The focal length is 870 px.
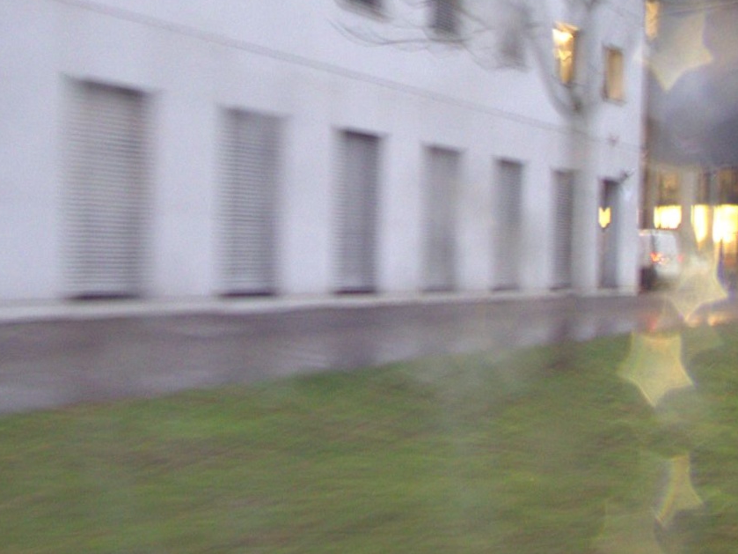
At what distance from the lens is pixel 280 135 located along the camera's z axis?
1466cm

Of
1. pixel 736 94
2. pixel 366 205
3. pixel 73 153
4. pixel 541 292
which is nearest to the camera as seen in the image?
pixel 736 94

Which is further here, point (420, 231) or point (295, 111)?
point (420, 231)

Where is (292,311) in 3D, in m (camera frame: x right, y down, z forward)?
(-1.21, 0.51, 13.66)

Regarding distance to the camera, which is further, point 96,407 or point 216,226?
point 216,226

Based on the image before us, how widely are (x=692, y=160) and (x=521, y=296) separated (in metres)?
10.9

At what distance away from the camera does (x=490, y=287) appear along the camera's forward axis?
19655 millimetres

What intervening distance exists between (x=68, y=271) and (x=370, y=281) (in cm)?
666

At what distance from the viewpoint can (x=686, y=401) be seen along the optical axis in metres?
7.29

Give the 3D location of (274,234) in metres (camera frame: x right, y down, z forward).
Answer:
(-1.62, -0.69, 14.66)

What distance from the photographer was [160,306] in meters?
12.7

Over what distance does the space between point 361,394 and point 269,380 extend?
754mm

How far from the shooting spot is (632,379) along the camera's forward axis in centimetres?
817

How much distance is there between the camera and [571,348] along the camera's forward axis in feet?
32.4

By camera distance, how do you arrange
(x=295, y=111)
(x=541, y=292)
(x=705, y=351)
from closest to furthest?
(x=705, y=351), (x=295, y=111), (x=541, y=292)

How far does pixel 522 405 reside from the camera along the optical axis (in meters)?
6.68

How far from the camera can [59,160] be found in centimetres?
1128

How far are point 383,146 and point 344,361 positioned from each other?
29.2ft

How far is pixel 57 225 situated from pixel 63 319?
1.19 metres

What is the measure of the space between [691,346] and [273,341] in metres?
5.23

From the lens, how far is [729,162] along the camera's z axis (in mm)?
9058

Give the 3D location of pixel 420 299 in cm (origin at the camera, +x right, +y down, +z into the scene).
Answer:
(100, 41, 1764)

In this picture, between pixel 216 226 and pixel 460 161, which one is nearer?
pixel 216 226
